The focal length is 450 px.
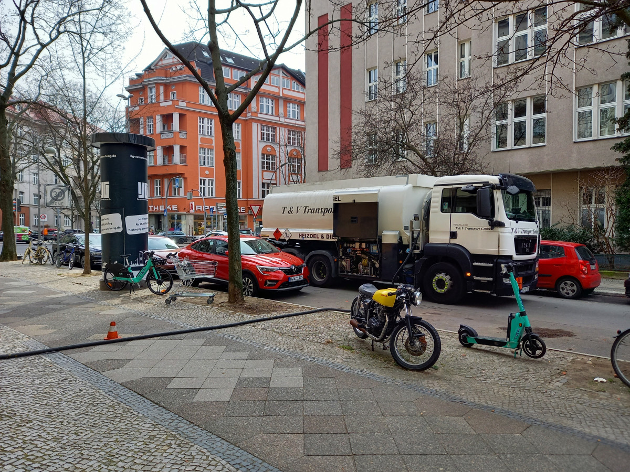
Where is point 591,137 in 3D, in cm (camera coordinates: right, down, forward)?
(1135, -404, 1864)

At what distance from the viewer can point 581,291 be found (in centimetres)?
1187

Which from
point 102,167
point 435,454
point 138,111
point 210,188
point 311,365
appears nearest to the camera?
point 435,454

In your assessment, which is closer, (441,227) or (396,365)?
(396,365)

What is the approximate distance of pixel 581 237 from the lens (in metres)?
17.9

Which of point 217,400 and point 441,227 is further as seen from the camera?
point 441,227

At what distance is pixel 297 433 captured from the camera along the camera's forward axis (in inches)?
149

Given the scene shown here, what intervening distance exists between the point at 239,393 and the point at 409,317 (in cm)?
219

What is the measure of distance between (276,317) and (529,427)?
5.07 metres

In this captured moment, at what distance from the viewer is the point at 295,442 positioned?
363 cm

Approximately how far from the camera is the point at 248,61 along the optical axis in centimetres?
6719

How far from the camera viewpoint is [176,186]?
175ft

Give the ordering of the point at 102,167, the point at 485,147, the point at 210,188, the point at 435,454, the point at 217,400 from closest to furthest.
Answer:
the point at 435,454 < the point at 217,400 < the point at 102,167 < the point at 485,147 < the point at 210,188

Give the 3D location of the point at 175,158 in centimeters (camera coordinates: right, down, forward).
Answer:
(-1666, -932, 5434)

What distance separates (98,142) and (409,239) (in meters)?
8.64

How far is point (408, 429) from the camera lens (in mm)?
3857

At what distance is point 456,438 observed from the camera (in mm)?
3689

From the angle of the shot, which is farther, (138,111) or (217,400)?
(138,111)

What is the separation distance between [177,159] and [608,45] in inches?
1806

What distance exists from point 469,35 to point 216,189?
4083 cm

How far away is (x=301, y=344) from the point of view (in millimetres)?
6551

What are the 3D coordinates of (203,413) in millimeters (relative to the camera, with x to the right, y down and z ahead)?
(-1025, 1627, 4176)

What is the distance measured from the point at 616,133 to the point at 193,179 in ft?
151
